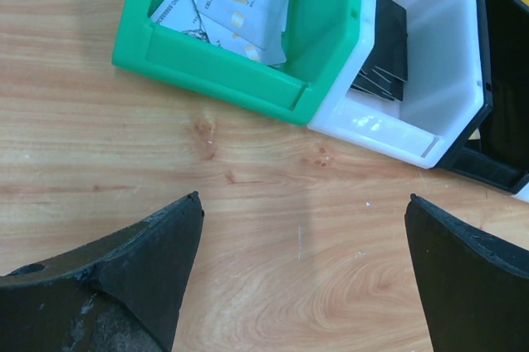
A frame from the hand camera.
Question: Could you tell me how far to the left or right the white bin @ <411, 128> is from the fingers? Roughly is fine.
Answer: Close to 8 cm to the right.

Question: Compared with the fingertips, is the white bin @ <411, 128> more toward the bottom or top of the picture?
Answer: The white bin @ <411, 128> is closer to the top edge than the fingertips.

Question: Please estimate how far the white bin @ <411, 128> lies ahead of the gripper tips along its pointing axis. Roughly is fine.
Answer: It's 11 cm.

